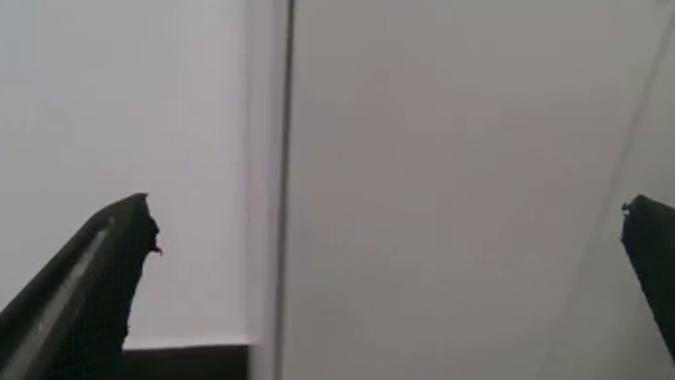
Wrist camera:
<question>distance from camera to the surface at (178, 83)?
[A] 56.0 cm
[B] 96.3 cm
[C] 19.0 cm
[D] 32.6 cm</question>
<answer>[A] 56.0 cm</answer>
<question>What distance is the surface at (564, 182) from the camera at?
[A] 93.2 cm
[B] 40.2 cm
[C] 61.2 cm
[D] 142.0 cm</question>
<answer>[B] 40.2 cm</answer>
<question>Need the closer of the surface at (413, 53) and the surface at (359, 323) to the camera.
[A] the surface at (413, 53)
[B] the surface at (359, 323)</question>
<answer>[A] the surface at (413, 53)</answer>
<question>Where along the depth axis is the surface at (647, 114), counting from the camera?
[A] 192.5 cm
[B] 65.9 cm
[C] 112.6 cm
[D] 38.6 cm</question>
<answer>[D] 38.6 cm</answer>
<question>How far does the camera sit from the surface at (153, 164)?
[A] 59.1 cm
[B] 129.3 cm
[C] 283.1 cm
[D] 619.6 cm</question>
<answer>[A] 59.1 cm</answer>
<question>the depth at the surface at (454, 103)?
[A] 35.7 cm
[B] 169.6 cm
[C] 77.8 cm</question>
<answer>[A] 35.7 cm</answer>
